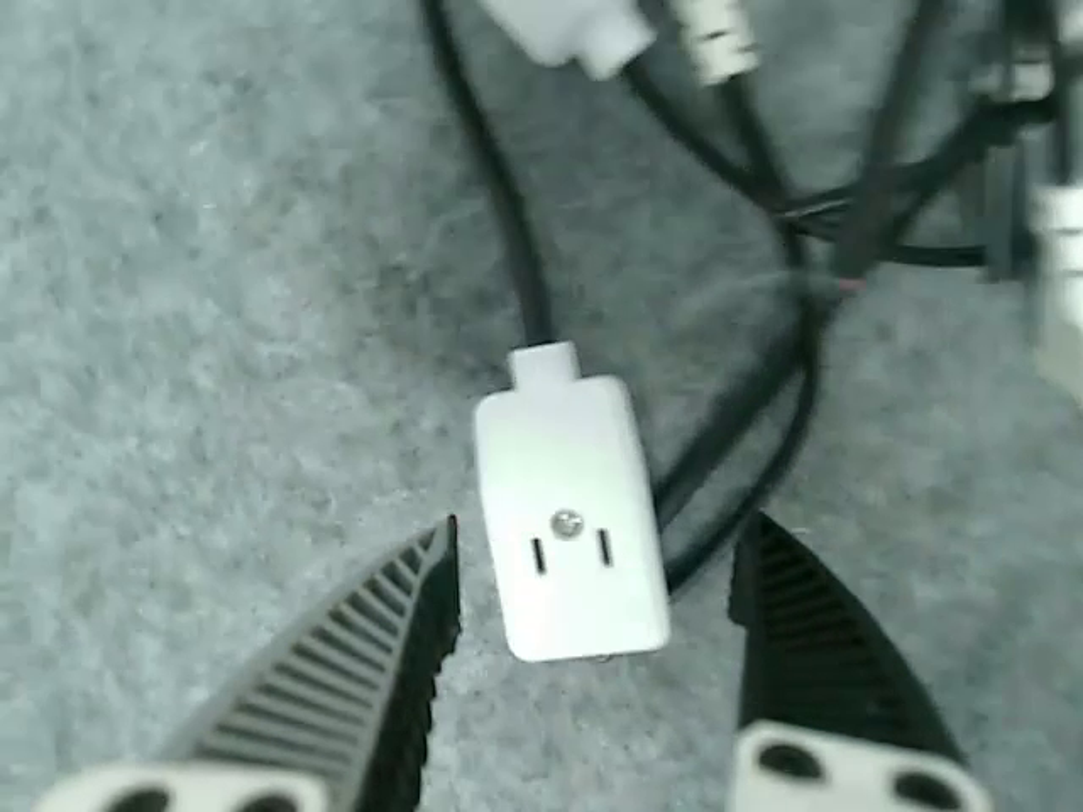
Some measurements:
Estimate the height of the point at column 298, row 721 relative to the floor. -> 7.8 cm.
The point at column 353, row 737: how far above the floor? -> 8.0 cm.
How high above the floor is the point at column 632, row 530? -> 2.3 cm.
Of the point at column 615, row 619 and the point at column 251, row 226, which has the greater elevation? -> The point at column 615, row 619.
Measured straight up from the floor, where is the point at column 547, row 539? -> 2.3 cm.
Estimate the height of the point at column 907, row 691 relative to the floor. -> 7.0 cm.
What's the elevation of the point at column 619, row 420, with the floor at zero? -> 1.9 cm.
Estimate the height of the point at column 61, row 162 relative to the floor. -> 0.0 cm.
